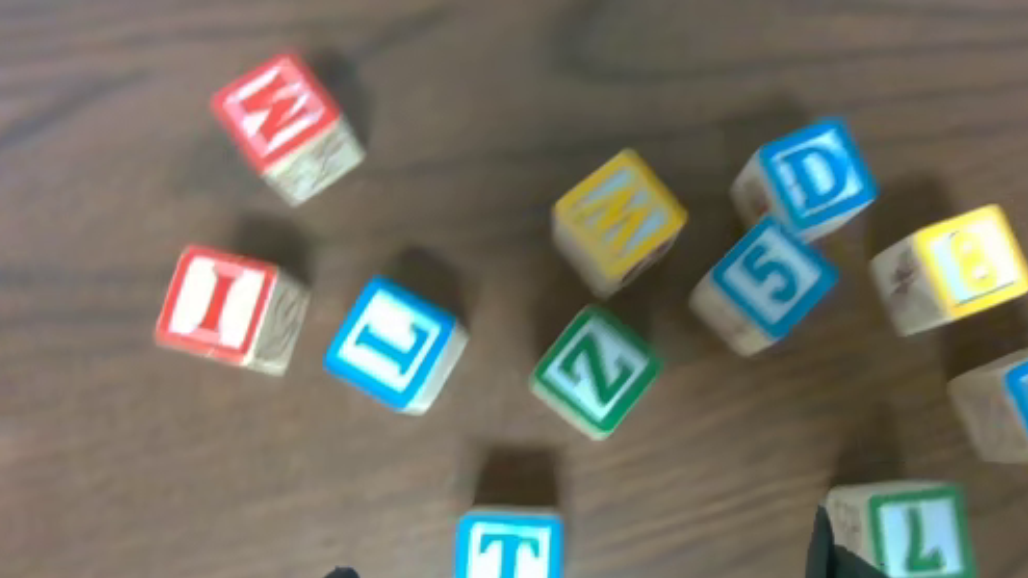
Looking through the camera, the block located at <277, 113> is about 208 mm away.
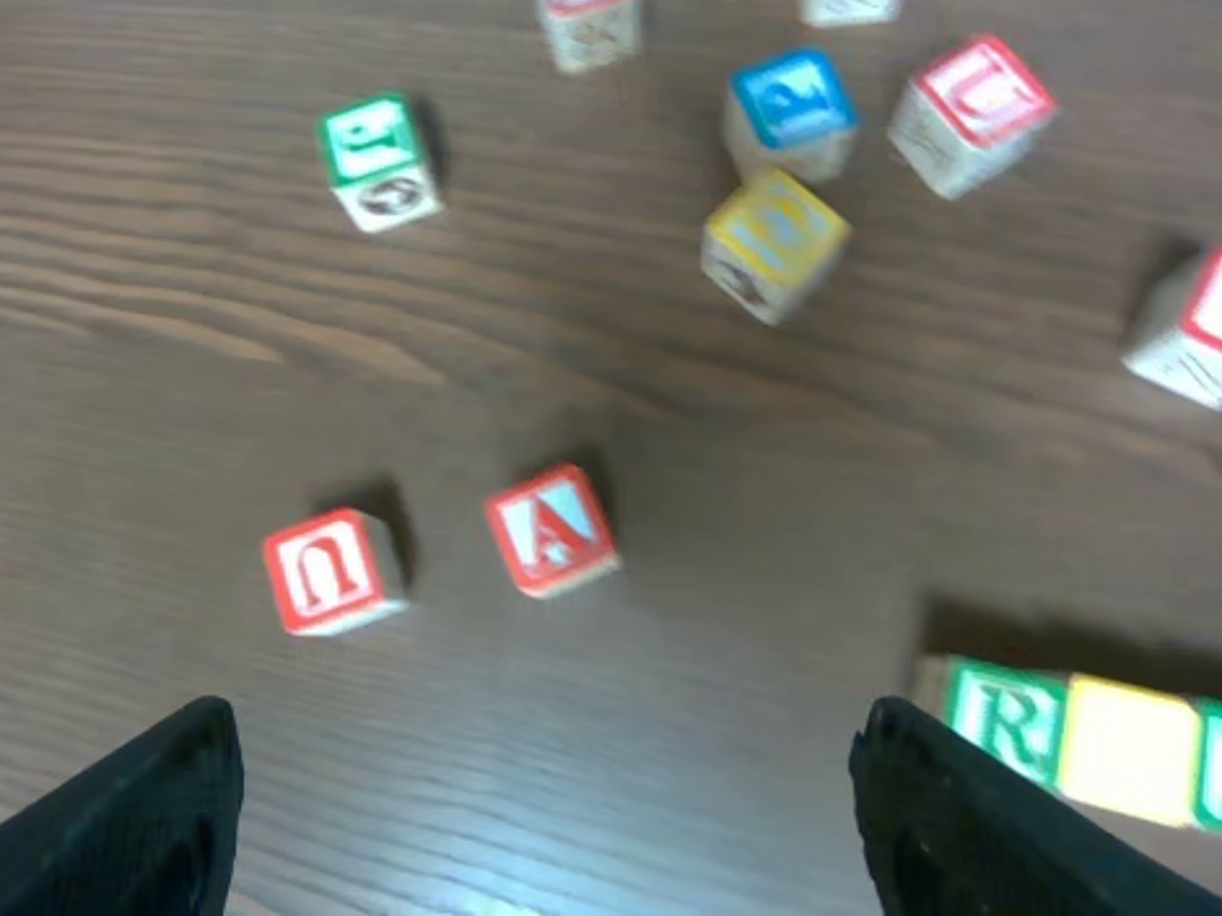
Looking through the camera, the yellow block located at <1132, 725> is about 215 mm away.
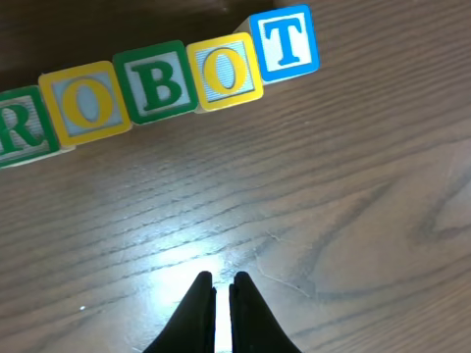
Looking through the camera, the block located at <153, 70> is about 133 mm away.
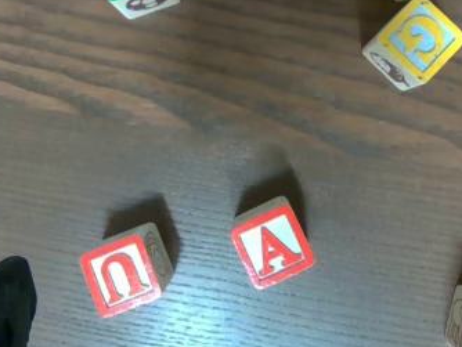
Looking through the camera, the wooden cube located at <419, 40> is about 200 mm away.
